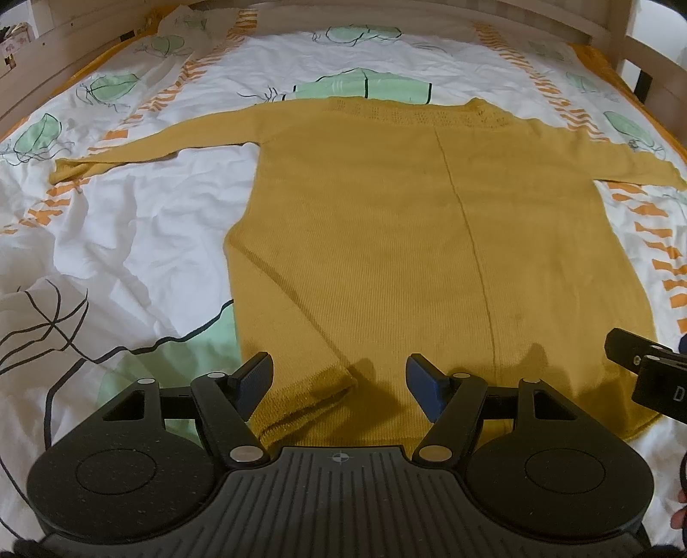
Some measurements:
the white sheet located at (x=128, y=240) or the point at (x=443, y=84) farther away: the point at (x=443, y=84)
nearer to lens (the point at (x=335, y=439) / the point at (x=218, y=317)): the point at (x=335, y=439)
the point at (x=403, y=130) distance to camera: 36.1 centimetres
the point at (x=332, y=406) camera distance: 18.0 centimetres
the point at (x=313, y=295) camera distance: 22.1 centimetres
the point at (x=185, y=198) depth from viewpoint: 30.1 centimetres
